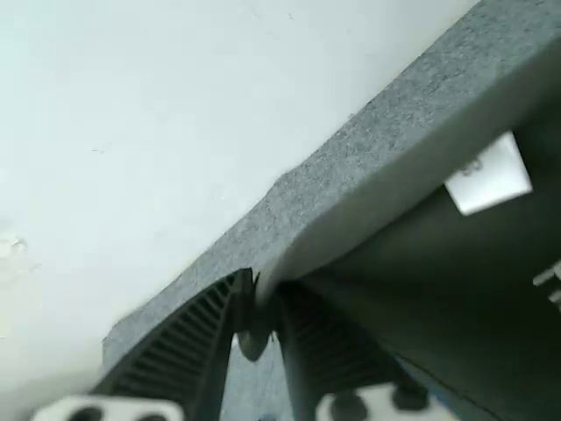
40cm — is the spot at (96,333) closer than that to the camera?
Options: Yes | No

No

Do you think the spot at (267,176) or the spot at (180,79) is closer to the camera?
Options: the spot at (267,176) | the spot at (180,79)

the spot at (180,79)

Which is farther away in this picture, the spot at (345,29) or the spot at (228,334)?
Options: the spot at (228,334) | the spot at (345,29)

the spot at (345,29)

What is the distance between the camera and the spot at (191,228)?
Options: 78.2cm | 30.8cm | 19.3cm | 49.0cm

49.0cm

